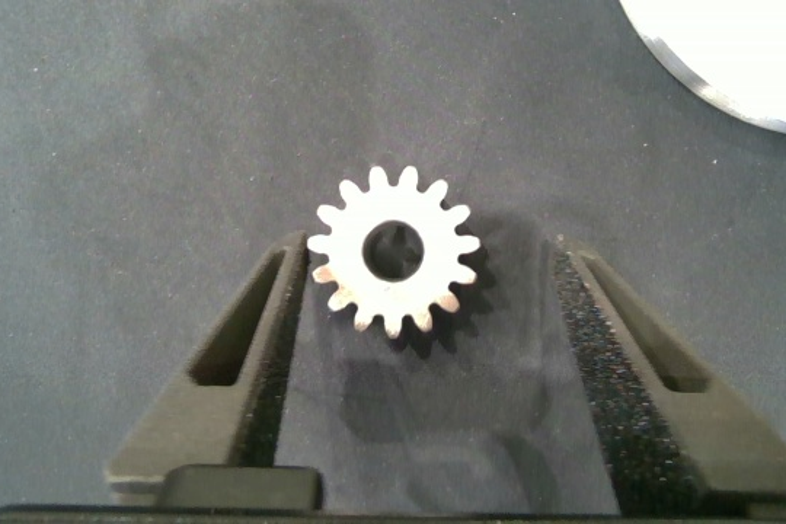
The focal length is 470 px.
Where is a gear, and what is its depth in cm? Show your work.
Pixel: (387, 297)
Edge pixels: (368, 190), (428, 329)
Size in the image = √((428 − 368)² + (329 − 190)²) = 151 px
True size ≈ 3.7 cm
Distance = focal length × true size ÷ size in the image = 470 × 3.7 ÷ 151 = 11.5 cm
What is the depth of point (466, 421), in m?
0.144
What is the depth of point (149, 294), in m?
0.144
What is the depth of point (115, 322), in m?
0.144
